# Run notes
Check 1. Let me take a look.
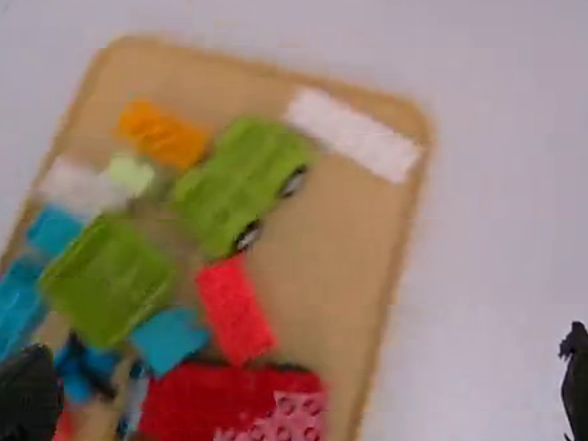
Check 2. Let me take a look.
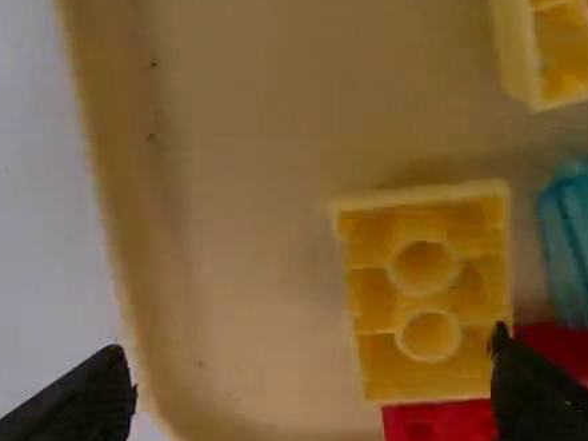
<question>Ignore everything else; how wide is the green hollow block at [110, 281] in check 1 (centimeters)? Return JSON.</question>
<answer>{"answer_cm": 6.8}</answer>
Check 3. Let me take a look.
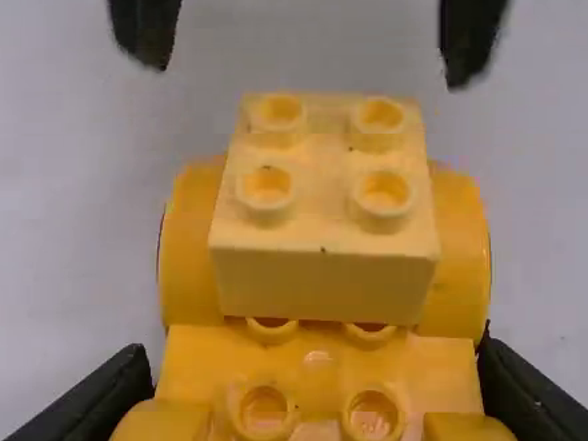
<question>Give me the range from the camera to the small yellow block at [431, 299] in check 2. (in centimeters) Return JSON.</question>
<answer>{"answer_cm": 10.5}</answer>
